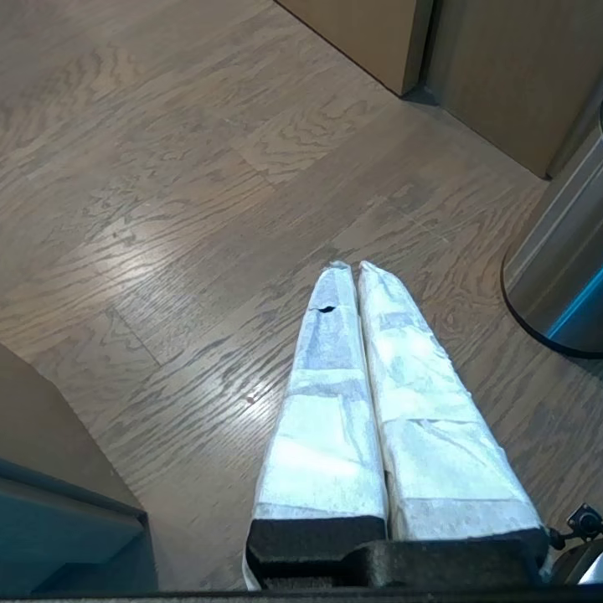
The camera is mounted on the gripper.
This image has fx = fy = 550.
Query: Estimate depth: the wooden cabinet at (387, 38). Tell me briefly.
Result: I'd estimate 933 mm.
